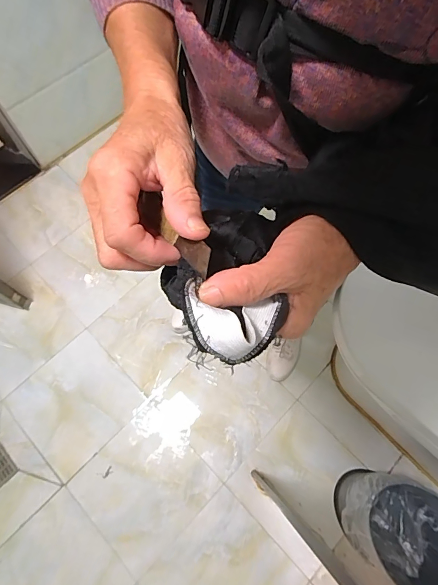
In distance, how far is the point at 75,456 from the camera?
100.1 centimetres

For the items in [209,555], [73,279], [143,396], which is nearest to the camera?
[209,555]

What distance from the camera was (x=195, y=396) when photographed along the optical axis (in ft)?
3.485

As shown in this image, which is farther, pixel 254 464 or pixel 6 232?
pixel 6 232

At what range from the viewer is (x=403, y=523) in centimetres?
85.2

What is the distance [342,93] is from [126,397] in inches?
39.13

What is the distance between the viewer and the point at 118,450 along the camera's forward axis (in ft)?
3.330

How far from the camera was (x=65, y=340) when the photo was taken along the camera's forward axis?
1.112 meters

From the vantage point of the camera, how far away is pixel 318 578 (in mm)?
896

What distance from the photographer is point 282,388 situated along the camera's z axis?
1.058 m

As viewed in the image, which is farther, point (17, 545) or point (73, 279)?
point (73, 279)

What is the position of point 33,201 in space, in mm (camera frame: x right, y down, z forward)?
(-635, -316, 1265)

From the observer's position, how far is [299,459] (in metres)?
1.009

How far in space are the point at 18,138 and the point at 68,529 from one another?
1.149 m

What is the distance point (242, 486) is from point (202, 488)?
10.3 cm

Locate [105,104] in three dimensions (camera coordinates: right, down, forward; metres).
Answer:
(-0.383, -0.639, 1.228)

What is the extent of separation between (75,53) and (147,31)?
3.351 feet

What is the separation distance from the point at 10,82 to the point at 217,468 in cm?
119.3

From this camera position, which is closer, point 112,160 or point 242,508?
point 112,160

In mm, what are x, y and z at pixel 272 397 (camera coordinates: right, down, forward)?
(154, 292, 1052)

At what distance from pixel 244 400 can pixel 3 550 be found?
2.254 feet

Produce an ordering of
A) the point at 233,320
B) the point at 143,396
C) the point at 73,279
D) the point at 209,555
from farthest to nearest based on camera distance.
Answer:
the point at 73,279 > the point at 143,396 > the point at 209,555 > the point at 233,320

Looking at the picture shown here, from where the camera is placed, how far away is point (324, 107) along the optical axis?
24.8 cm
